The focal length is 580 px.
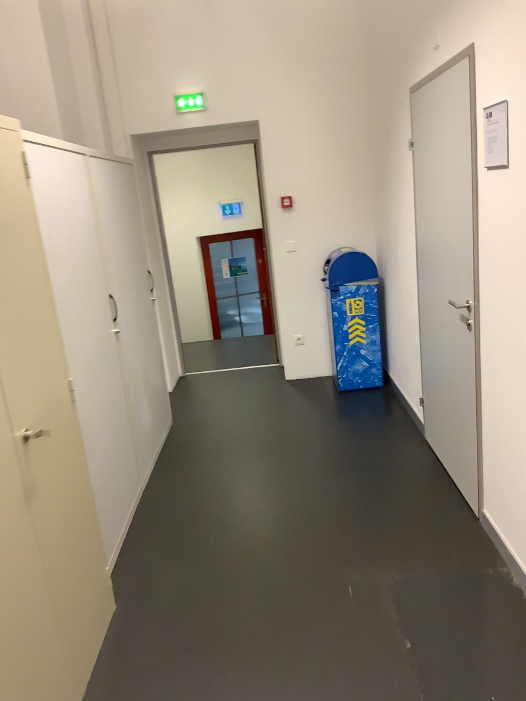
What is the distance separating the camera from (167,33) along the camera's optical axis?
14.3 ft

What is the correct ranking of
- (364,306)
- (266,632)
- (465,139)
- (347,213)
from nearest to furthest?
1. (266,632)
2. (465,139)
3. (364,306)
4. (347,213)

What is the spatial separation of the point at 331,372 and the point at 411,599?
2.83 m

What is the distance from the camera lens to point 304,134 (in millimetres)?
4523

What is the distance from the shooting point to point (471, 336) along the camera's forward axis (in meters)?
2.45

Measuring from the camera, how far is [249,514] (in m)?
2.95

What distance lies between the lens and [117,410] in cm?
304

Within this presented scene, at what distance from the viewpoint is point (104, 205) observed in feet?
10.5

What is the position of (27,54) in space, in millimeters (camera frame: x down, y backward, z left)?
(-1803, -3645, 1466)

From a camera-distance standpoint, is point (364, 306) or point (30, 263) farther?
point (364, 306)

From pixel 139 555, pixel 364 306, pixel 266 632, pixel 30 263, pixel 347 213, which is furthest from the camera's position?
pixel 347 213

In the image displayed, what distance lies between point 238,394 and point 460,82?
303cm

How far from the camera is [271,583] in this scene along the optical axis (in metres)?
2.41

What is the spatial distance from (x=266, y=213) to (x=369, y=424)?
1.89m

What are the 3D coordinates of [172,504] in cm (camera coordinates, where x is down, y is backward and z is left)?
(86, -312, 48)

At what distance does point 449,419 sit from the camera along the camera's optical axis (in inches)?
116

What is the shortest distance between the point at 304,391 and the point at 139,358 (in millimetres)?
1517

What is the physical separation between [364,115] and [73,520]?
371cm

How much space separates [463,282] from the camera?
2.54m

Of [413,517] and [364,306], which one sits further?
[364,306]

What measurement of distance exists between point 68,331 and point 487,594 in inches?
75.5

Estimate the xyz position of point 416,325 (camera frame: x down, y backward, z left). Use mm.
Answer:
(-97, -3328, -883)

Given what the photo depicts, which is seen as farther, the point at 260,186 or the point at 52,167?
the point at 260,186
